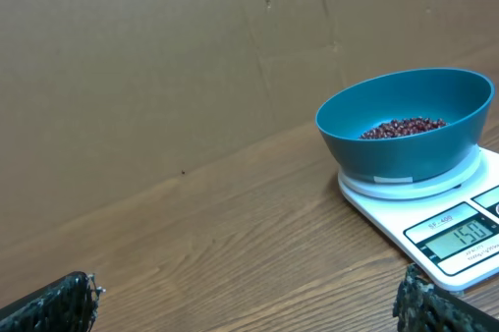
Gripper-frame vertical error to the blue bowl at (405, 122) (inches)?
down by 1.4
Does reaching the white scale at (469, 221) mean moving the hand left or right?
right
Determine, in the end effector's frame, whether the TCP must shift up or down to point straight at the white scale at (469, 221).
down
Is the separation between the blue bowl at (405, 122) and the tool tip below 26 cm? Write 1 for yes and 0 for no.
0
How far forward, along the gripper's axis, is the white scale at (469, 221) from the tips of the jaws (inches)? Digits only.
6.3
